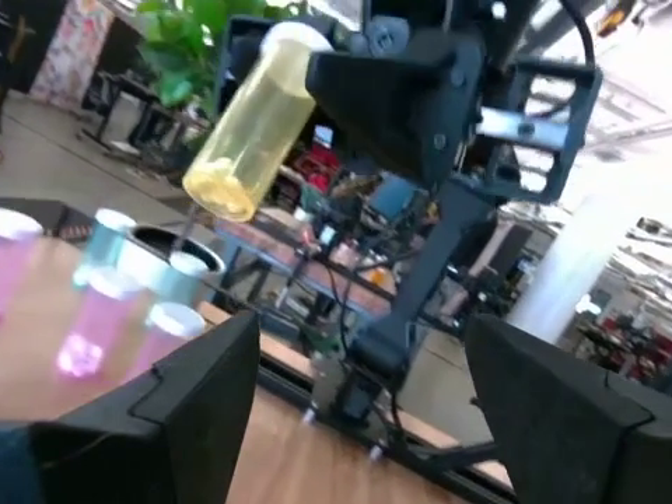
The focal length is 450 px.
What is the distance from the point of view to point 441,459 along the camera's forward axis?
0.647 m

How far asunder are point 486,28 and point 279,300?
99.66 inches

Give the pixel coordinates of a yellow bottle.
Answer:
[248, 125]

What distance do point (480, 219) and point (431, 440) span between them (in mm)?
357

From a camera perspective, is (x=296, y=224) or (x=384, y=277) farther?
(x=296, y=224)

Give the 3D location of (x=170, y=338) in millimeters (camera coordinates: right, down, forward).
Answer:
(-88, 46, 238)

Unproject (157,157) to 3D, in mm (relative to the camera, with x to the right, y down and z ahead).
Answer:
(-2204, -1166, 5575)

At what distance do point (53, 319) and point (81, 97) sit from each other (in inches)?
262.82

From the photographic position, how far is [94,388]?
9.77 inches

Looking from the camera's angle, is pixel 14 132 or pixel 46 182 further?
pixel 14 132

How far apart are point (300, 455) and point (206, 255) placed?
291 mm

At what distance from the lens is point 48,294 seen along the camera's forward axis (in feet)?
1.012

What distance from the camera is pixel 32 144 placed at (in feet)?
13.817

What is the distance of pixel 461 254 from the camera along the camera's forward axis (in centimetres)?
65.3

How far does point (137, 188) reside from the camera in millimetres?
4659

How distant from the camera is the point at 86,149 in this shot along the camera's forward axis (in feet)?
16.180

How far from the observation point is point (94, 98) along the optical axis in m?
5.843

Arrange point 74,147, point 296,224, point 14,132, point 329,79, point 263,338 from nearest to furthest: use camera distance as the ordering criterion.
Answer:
point 329,79 < point 263,338 < point 296,224 < point 14,132 < point 74,147
